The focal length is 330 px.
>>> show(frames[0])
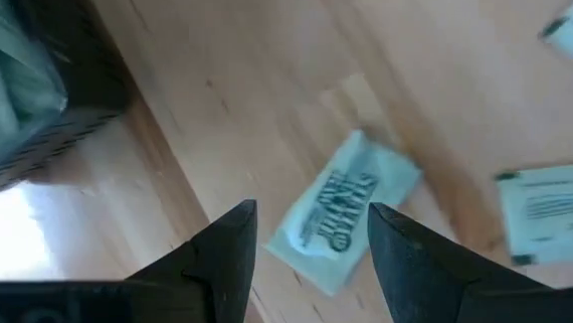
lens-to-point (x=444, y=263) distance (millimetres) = 66
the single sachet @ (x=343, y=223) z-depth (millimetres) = 131
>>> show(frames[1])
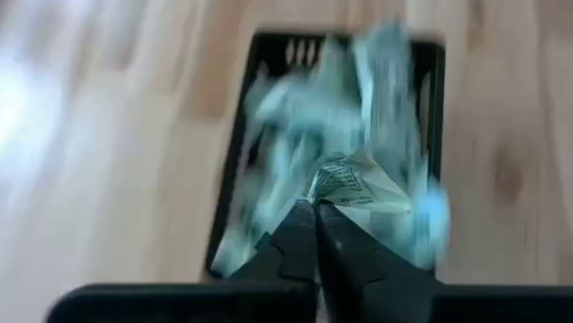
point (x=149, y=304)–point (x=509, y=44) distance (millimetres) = 277
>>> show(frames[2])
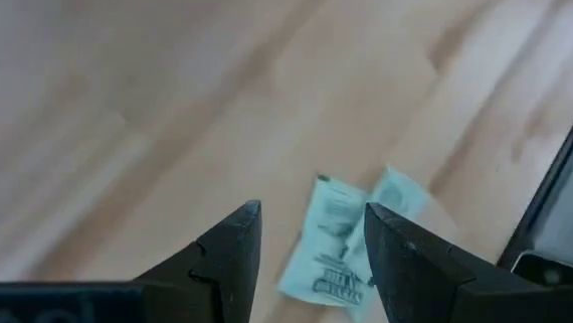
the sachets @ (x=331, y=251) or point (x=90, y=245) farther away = sachets @ (x=331, y=251)
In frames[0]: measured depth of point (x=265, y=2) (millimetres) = 134
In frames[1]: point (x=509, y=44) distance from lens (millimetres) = 229
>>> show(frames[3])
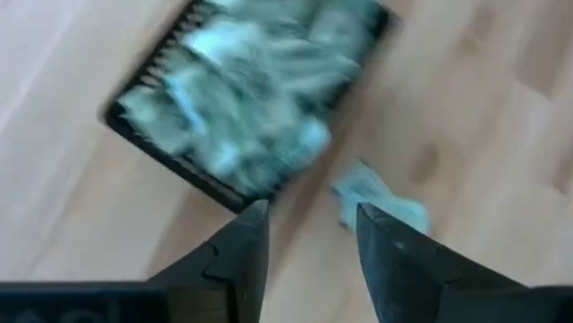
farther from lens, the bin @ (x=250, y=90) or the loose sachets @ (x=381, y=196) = loose sachets
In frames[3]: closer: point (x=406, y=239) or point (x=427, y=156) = point (x=406, y=239)
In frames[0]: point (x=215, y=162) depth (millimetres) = 144
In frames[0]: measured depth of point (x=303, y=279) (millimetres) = 139
